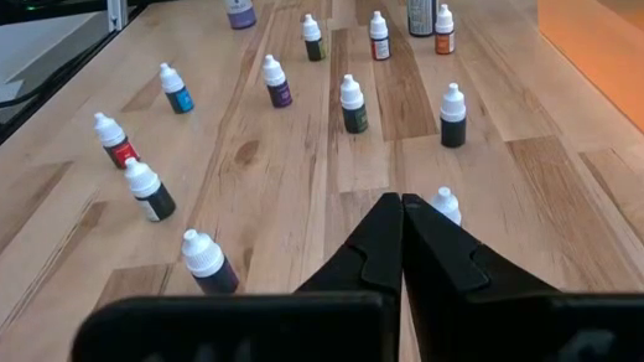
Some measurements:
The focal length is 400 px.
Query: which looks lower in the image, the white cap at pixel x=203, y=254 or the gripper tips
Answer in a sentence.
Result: The white cap at pixel x=203, y=254 is lower in the image.
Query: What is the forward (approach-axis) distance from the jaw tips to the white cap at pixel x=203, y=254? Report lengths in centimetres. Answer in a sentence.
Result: The forward offset of the white cap at pixel x=203, y=254 from the gripper's fingertips along the tool axis is 7.3 centimetres.
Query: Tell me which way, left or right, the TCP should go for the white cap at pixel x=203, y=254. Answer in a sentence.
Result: Compared with the jaws, the white cap at pixel x=203, y=254 is off to the left.
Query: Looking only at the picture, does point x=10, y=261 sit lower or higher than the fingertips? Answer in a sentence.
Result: Point x=10, y=261 is lower in the picture.
